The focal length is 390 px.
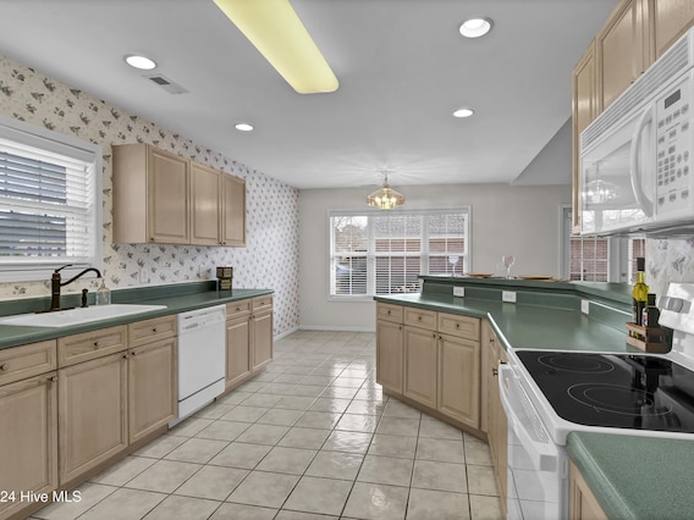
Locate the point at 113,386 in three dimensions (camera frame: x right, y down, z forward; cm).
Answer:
(-143, 78, 244)

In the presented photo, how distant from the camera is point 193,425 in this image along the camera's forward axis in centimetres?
307

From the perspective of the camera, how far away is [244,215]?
465 cm

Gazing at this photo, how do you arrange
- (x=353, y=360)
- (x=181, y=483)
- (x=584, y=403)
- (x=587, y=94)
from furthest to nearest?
1. (x=353, y=360)
2. (x=181, y=483)
3. (x=587, y=94)
4. (x=584, y=403)

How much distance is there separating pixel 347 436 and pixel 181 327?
59.2 inches

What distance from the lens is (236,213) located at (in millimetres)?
4444

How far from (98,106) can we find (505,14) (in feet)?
9.91

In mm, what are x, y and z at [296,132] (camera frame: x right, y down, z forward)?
(-495, -1265, 3842)

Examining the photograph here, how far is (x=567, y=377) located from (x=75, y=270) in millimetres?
3263

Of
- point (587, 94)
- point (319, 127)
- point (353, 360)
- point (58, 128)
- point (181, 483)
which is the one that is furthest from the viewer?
point (353, 360)

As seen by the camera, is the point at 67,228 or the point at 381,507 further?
the point at 67,228

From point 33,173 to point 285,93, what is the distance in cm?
182

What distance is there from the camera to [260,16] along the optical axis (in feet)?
5.79

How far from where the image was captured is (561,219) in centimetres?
593

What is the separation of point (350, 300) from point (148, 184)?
13.6 ft

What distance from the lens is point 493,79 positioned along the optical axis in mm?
2638

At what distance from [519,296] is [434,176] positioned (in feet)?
10.0

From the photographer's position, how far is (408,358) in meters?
3.34

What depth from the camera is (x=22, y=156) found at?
265 cm

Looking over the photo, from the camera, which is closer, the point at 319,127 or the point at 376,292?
the point at 319,127

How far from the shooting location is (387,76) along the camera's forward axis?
103 inches

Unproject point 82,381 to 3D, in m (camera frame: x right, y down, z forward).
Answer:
(-1.48, 0.68, 2.23)

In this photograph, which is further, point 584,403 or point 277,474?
point 277,474
